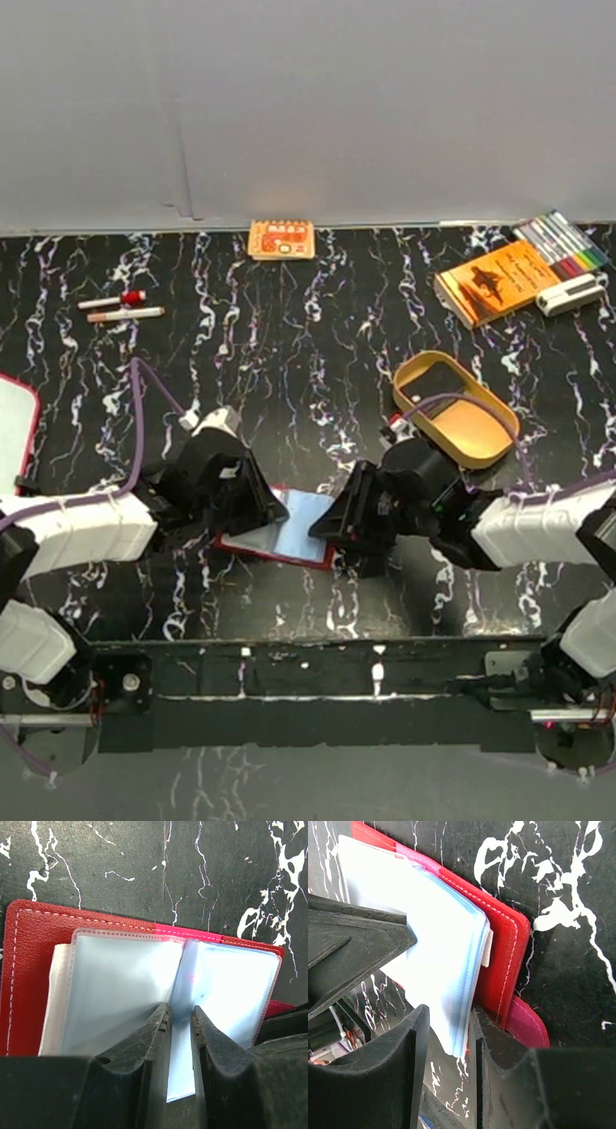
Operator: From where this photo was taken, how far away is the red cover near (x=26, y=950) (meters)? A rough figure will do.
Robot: about 0.10m
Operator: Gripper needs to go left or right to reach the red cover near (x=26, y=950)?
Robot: left
